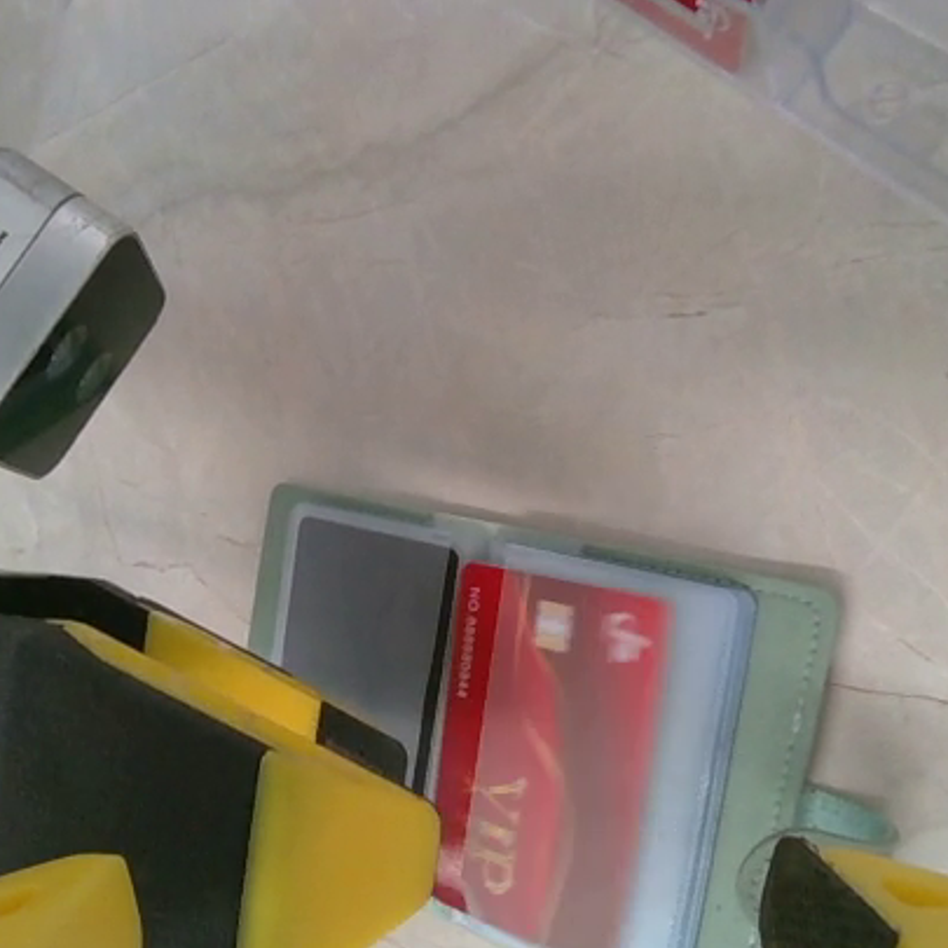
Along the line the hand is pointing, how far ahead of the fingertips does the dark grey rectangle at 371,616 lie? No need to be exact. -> 15 centimeters in the pointing direction.
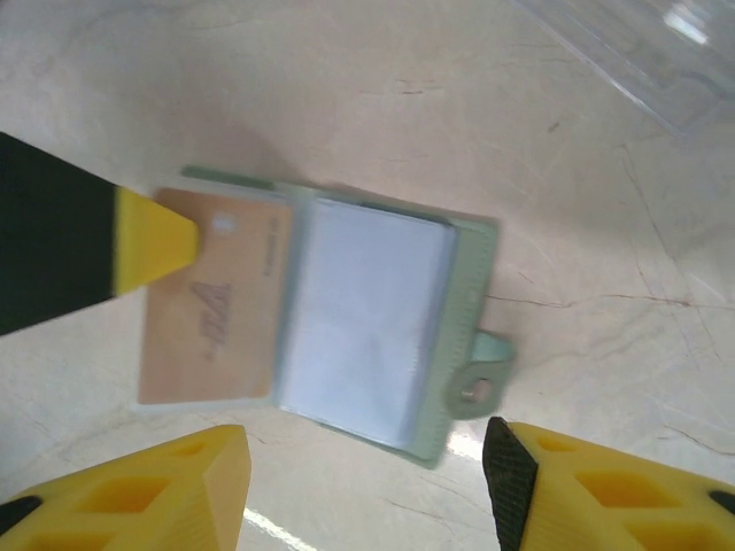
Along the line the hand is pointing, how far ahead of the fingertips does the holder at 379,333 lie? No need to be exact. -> 9 centimeters in the pointing direction.
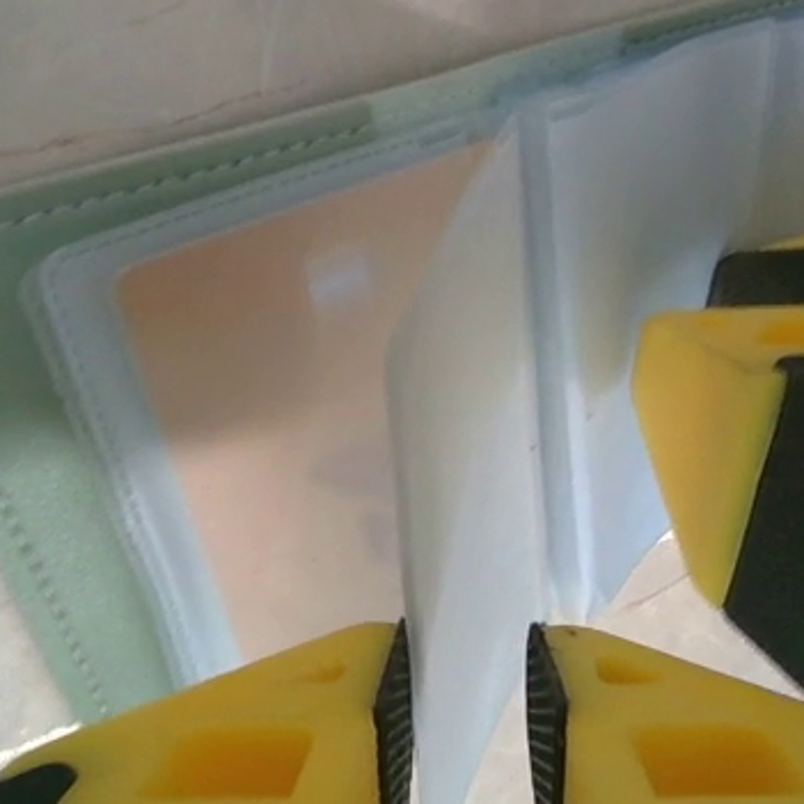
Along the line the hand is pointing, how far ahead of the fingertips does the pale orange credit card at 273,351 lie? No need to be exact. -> 3 centimeters in the pointing direction.
